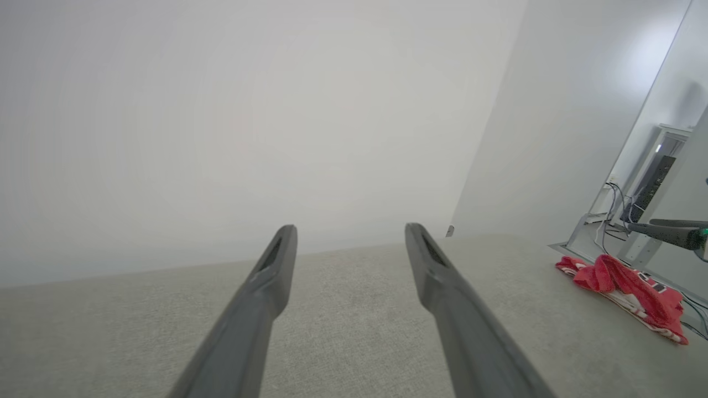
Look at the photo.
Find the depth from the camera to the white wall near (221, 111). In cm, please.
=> Roughly 38.6 cm.
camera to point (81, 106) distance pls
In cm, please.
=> Roughly 31.3 cm from the viewpoint.
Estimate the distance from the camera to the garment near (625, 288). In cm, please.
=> I'd say 40.2 cm.
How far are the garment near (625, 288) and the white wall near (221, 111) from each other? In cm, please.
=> roughly 66.4 cm
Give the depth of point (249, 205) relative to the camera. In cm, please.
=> Somewhere near 46.1 cm.
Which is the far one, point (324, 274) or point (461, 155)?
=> Point (461, 155), by depth.
